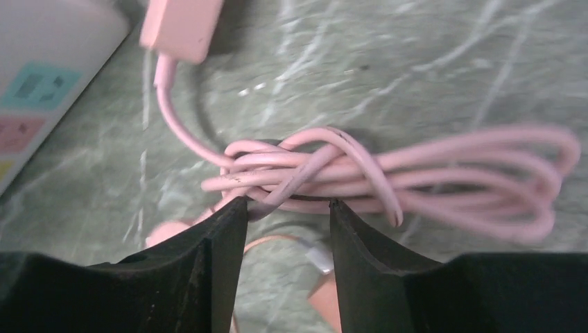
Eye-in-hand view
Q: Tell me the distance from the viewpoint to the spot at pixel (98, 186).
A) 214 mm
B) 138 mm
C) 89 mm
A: A) 214 mm
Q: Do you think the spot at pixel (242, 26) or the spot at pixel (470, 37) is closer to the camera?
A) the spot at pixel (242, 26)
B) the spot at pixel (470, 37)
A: B) the spot at pixel (470, 37)
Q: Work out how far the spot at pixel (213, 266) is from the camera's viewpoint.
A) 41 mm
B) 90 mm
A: B) 90 mm
